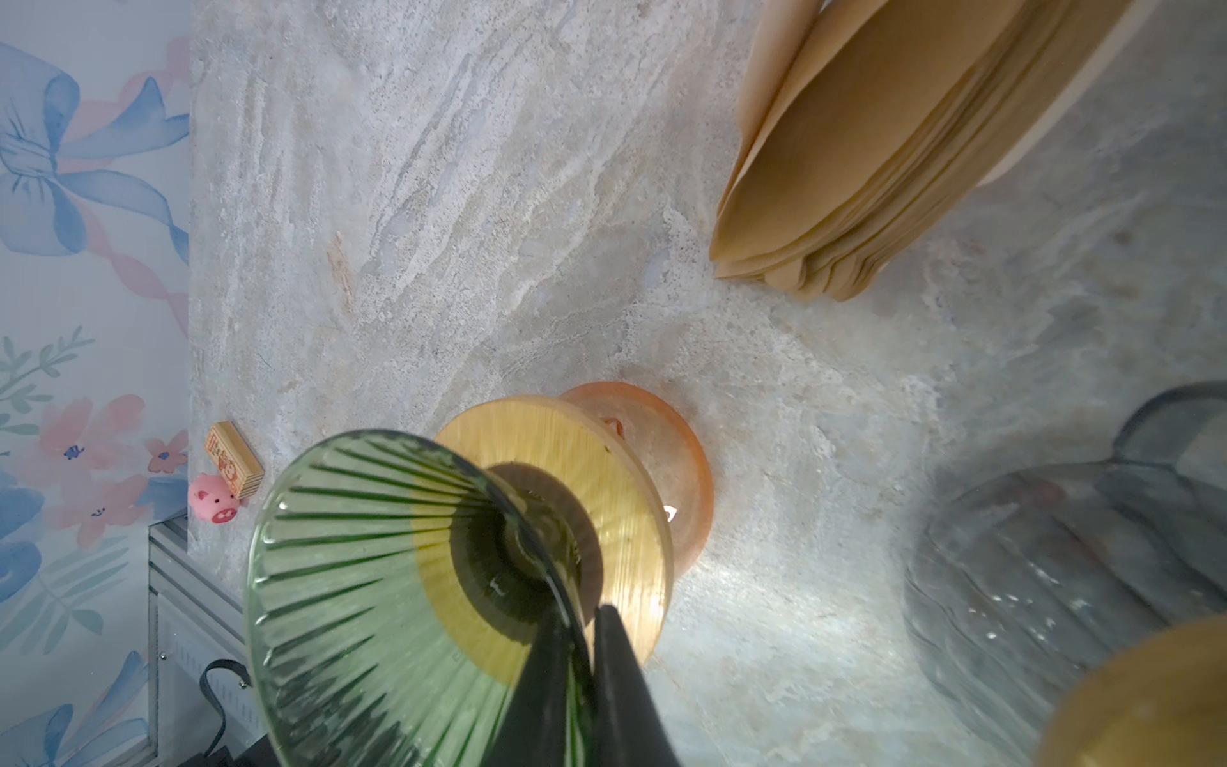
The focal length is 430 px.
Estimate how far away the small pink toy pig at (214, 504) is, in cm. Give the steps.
True size ≈ 4.5 cm
Edges: (196, 478), (226, 521)
Size in pixels = √((226 - 196)² + (521 - 478)²) = 52 px
Depth = focal length · true size / size in pixels = 430 · 4.5 / 52 = 37.2 cm
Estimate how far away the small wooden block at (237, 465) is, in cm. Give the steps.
True size ≈ 6.5 cm
Edges: (211, 426), (255, 491)
Size in pixels = √((255 - 211)² + (491 - 426)²) = 78 px
Depth = focal length · true size / size in pixels = 430 · 6.5 / 78 = 35.8 cm
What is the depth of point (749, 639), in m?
0.218
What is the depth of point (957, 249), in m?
0.169
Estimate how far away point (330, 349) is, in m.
0.325
